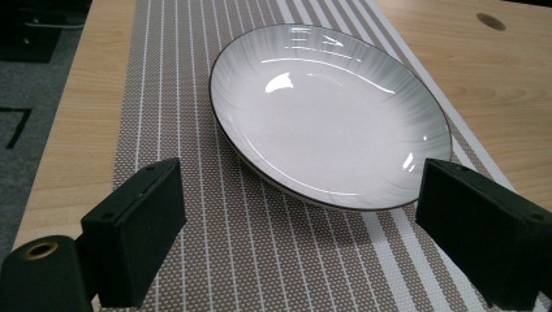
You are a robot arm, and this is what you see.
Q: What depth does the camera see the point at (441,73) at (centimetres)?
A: 31.9 cm
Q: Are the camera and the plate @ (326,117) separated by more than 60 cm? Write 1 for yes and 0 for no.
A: 0
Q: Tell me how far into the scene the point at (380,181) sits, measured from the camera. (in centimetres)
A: 19.6 cm
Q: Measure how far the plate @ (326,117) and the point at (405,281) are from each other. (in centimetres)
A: 13.2 cm
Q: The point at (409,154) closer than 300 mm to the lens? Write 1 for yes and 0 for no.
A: 1
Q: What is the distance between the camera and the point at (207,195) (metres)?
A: 0.174 m
